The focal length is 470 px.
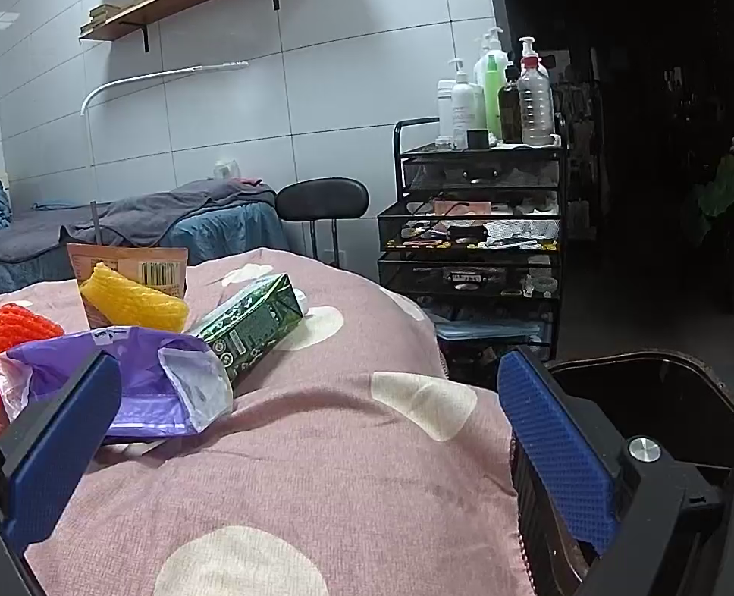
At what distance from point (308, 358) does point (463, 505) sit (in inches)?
7.20

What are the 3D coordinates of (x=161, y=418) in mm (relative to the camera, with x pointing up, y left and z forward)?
(-78, 122, 261)

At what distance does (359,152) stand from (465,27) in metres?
0.527

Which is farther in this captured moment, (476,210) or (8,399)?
(476,210)

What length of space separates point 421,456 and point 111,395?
189 mm

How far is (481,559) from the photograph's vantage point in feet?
0.686

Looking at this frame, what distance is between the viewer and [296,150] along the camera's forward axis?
1532mm

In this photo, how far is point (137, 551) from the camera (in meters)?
0.164

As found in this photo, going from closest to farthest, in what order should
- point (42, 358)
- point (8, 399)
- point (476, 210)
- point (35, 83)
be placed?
point (8, 399) < point (42, 358) < point (476, 210) < point (35, 83)

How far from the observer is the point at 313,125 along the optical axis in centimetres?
147.5

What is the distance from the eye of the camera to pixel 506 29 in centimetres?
113.8

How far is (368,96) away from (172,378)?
129.5 centimetres

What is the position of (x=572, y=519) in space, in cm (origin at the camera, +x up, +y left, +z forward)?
(-4.4, -4.0, 7.7)

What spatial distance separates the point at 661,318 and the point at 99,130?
284.2 cm

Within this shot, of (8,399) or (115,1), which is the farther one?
(115,1)

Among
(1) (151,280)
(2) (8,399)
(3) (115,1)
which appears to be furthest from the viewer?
(3) (115,1)

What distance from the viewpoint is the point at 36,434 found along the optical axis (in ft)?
0.234

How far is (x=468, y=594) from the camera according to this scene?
7.18 inches

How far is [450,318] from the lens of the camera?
3.173ft

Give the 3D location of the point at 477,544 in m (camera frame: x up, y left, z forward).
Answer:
(-0.130, -0.060, 0.216)

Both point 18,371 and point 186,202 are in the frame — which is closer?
point 18,371

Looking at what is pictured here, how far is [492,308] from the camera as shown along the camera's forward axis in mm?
980

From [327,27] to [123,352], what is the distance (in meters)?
1.390
